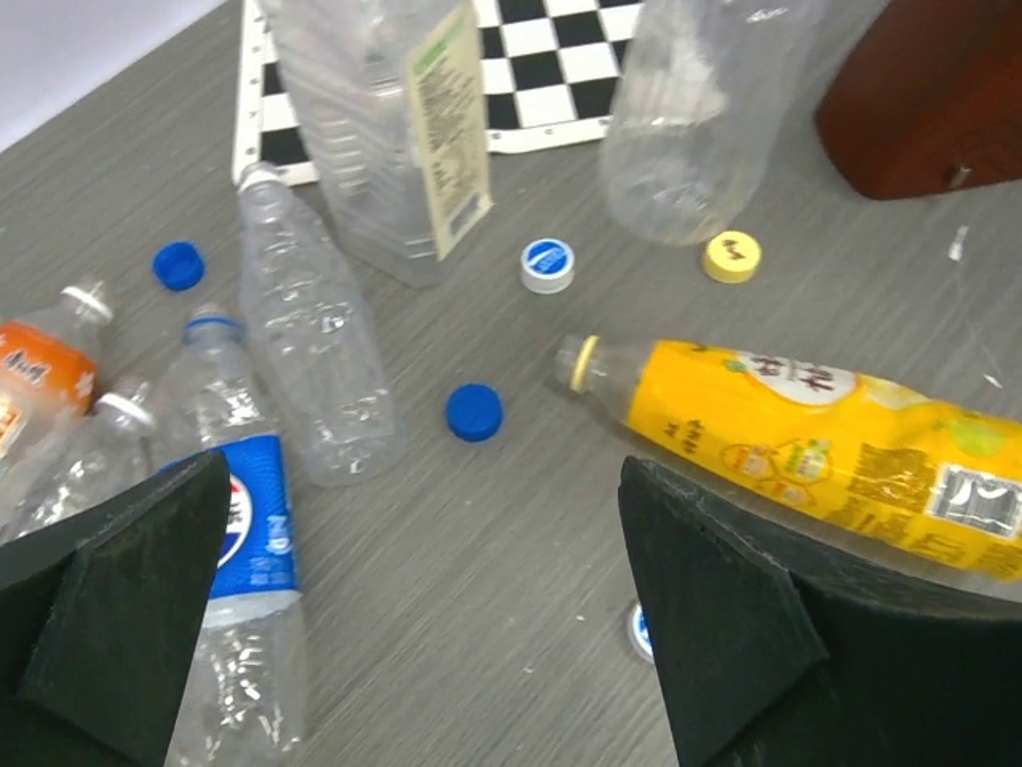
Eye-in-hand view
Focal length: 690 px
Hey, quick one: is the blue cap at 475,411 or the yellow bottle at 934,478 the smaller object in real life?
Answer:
blue cap
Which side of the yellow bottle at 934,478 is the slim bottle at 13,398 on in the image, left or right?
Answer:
left
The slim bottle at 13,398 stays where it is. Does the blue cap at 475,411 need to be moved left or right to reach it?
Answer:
left
